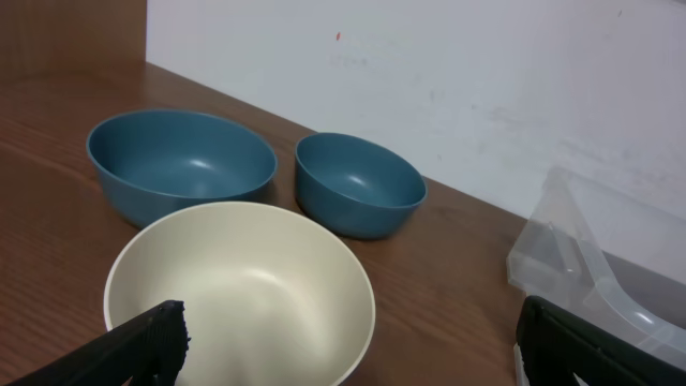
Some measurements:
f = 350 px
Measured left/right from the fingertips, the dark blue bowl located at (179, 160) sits 19.3 centimeters left.
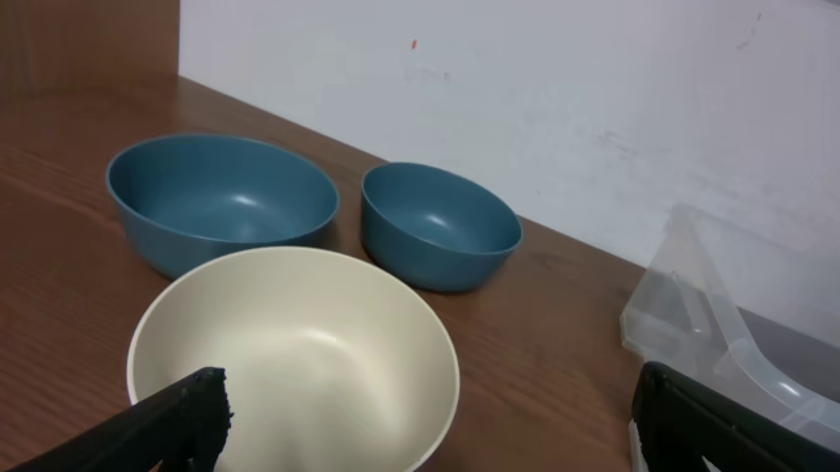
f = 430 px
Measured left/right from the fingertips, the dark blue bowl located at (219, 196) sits 19.3 centimeters left.
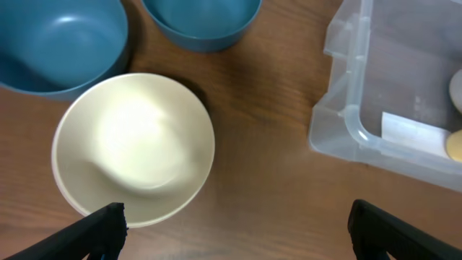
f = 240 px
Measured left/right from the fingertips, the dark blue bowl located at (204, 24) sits 4.5 centimeters left.
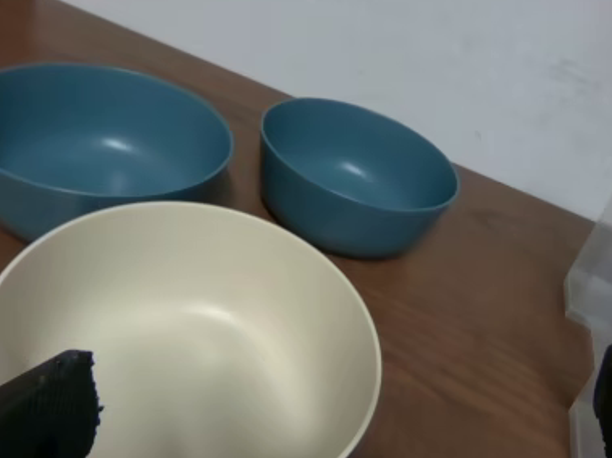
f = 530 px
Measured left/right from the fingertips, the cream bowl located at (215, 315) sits 7.0 centimeters left.
